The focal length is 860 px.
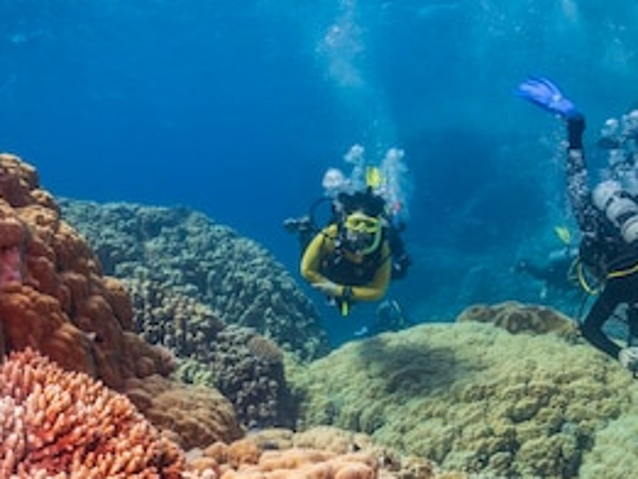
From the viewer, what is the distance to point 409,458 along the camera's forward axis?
6730 mm

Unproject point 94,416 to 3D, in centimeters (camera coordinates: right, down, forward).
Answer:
(-111, 89, 433)

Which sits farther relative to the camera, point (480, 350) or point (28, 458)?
point (480, 350)

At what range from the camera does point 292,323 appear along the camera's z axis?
1523 centimetres

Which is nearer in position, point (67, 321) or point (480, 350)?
point (67, 321)

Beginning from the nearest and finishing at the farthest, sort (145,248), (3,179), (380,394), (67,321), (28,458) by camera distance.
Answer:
(28,458)
(67,321)
(3,179)
(380,394)
(145,248)

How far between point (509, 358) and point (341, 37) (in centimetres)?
5816

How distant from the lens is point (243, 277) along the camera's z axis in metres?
15.4

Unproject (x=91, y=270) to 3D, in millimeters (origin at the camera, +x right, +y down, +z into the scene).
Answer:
(-1708, 254, 6744)

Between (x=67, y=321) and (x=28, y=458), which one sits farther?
(x=67, y=321)

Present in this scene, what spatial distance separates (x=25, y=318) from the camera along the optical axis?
5.24 metres

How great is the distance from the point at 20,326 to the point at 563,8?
50677 millimetres

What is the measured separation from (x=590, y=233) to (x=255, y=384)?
13.5 feet

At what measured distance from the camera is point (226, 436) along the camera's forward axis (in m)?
6.29

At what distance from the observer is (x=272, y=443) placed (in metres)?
6.57

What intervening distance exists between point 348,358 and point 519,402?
2.65 meters

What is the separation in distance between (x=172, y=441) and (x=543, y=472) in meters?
4.56

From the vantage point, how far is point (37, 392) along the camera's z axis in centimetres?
436

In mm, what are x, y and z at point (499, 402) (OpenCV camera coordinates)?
(1952, 1756, 9052)

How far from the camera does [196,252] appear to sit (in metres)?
16.2

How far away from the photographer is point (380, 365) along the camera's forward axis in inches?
410

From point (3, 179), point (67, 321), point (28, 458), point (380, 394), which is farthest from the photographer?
point (380, 394)

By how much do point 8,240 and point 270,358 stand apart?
17.0 ft
